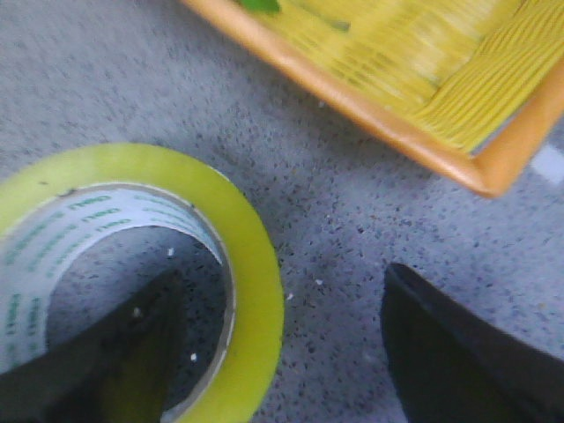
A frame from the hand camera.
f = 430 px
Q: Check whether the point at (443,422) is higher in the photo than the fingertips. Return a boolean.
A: False.
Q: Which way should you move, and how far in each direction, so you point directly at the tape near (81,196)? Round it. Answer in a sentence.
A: The lateral and vertical move bringing the gripper in line with the tape near (81,196) is 6 cm to the left and 2 cm up.
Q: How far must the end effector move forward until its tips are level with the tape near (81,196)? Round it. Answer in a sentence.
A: The axial distance from the jaws to the tape near (81,196) is 4 cm.
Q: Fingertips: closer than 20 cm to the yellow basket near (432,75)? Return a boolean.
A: true
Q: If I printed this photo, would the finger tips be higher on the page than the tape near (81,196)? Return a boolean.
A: False.
